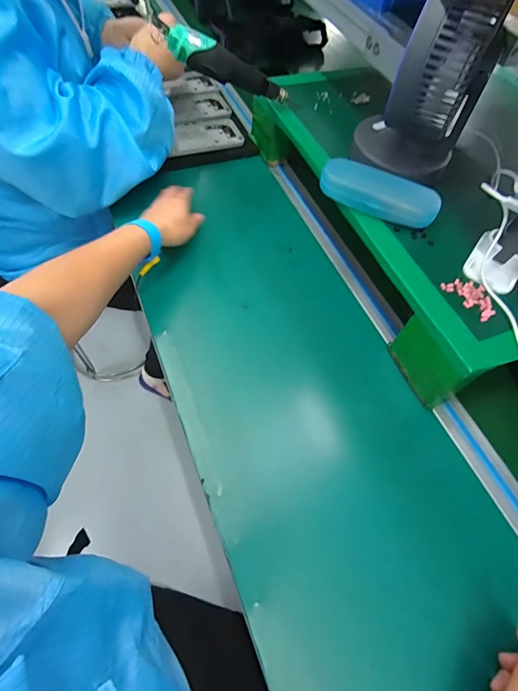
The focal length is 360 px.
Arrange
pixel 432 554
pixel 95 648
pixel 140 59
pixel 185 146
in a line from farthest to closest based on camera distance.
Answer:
pixel 185 146 > pixel 140 59 > pixel 432 554 > pixel 95 648

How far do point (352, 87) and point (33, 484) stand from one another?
29.49 inches

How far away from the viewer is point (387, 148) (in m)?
0.52

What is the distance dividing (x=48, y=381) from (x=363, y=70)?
77.9 cm

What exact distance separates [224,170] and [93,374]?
31.68 inches

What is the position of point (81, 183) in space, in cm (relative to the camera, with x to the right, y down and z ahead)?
(-25.2, -22.9, 51.5)

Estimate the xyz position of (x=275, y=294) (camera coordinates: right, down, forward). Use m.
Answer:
(0.024, -0.074, 0.535)

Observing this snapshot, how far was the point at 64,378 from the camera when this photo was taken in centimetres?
28.7

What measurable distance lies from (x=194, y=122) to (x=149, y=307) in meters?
0.42

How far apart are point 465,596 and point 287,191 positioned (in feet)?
2.03

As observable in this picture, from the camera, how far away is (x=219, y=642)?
0.49 meters

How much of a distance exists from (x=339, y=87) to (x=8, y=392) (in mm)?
702

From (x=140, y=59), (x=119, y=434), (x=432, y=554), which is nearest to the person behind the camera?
(x=432, y=554)

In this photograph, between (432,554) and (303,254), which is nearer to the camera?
(432,554)

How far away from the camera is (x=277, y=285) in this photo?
0.54 m

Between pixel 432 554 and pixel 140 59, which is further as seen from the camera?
pixel 140 59

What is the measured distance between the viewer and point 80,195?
20.72 inches

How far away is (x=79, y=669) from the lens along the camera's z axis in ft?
0.63

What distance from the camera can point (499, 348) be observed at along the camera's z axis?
15.36 inches

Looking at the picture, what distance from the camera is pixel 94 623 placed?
21.2 cm

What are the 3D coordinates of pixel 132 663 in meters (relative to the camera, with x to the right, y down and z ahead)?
(-0.083, 0.209, 0.239)

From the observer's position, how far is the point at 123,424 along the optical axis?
1171 mm

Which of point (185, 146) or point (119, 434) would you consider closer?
point (185, 146)
